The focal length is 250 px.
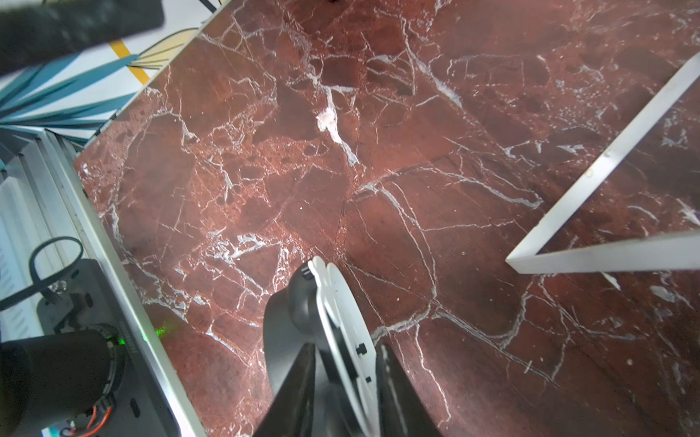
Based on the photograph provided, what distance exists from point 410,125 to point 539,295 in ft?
0.525

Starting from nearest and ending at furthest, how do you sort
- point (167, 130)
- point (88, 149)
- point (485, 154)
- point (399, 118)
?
point (485, 154) → point (399, 118) → point (167, 130) → point (88, 149)

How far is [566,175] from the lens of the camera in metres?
0.188

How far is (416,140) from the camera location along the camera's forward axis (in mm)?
220

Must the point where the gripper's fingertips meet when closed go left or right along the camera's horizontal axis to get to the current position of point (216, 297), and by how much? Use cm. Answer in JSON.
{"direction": "left", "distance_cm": 11.8}

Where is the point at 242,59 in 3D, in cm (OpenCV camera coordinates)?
(-11.8, -17.0, 28.8)

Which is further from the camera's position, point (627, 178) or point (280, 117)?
point (280, 117)

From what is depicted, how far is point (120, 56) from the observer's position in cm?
33.8

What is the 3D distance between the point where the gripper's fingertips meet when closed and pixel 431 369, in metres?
0.117

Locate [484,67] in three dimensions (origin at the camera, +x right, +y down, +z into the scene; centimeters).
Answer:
(12.8, -12.5, 22.2)

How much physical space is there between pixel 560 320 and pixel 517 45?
0.709 feet

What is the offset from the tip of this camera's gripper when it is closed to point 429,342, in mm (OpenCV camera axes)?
(63, 37, 87)

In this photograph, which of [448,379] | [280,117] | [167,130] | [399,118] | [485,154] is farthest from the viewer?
[167,130]

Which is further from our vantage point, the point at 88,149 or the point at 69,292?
the point at 88,149

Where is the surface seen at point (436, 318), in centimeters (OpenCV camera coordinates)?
(7.0, 7.2, 18.4)

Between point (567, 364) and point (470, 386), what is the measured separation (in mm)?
63

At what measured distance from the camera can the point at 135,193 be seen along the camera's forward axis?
276 millimetres

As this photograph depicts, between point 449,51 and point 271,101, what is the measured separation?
0.605 feet

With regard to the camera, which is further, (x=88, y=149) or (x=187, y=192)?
(x=88, y=149)

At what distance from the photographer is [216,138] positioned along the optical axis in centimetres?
26.9

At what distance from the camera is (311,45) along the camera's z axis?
271mm

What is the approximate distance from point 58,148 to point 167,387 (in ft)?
1.111

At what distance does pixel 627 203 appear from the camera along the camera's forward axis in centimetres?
17.6

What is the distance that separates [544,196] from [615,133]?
71 millimetres

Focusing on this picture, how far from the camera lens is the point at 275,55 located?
0.279m

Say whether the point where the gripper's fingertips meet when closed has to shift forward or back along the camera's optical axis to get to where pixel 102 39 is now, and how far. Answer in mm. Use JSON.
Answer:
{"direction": "back", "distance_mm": 28}

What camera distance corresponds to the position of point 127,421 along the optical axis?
0.205 m
